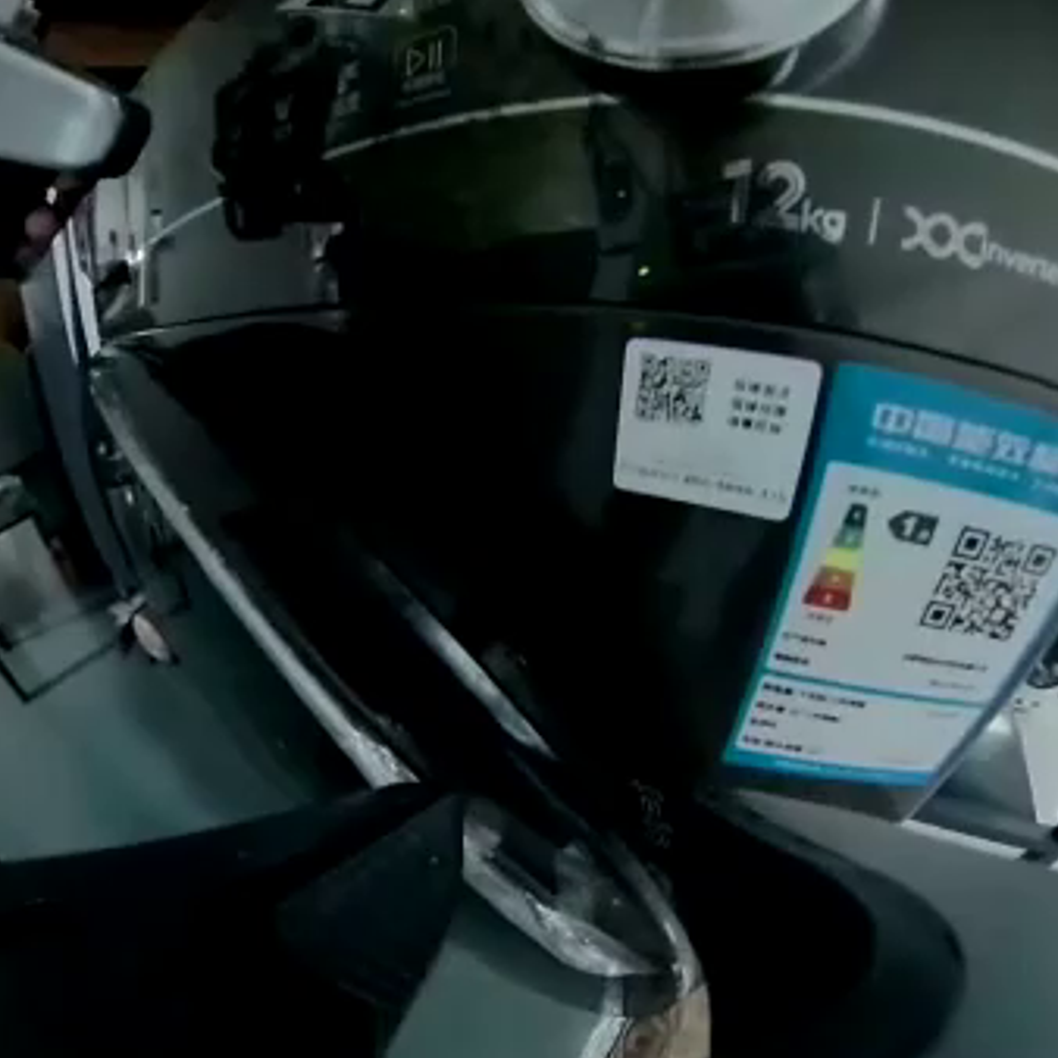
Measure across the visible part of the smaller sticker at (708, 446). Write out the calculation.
Real size ≈ 3.2 cm
Endpoints: (698, 504), (727, 347)
Size in pixels = √((727 − 698)² + (504 − 347)²) = 160 px
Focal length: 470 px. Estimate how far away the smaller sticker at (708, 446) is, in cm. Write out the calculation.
Depth = focal length × real size / size in pixels = 470 × 3.2 / 160 = 9.4 cm
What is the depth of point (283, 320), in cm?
10.8
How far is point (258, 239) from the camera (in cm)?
10.3
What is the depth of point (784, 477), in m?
0.088
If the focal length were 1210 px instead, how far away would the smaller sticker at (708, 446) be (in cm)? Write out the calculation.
Depth = focal length × real size / size in pixels = 1210 × 3.2 / 160 = 24.2 cm
